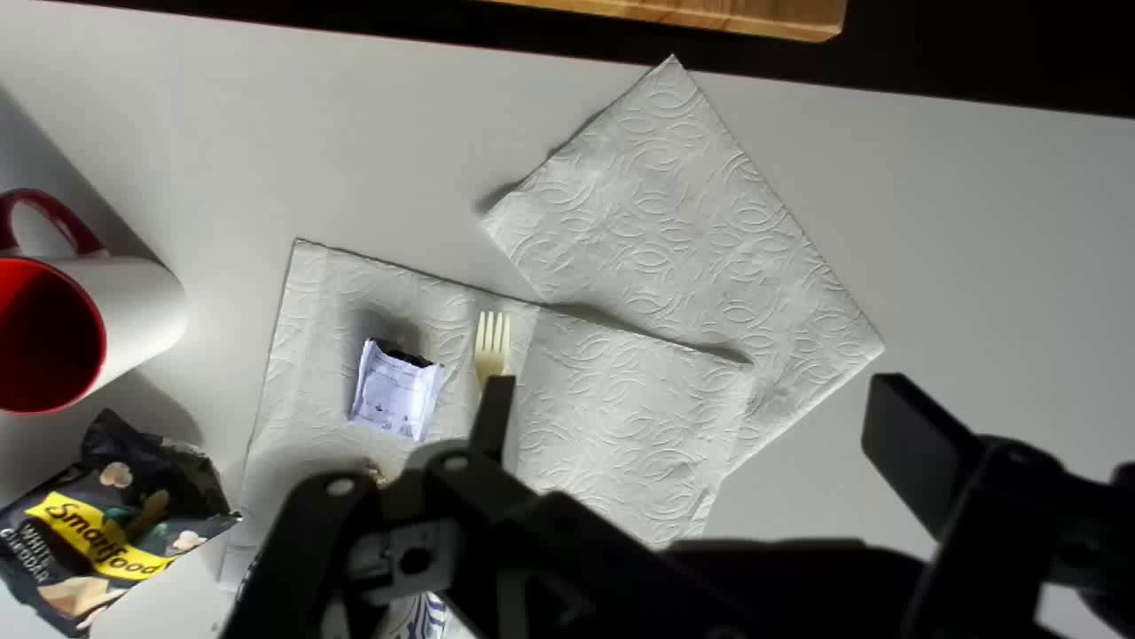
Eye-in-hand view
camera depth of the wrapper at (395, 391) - 46.9 cm
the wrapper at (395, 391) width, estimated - 5.8 cm
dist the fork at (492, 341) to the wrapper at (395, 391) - 7.9 cm
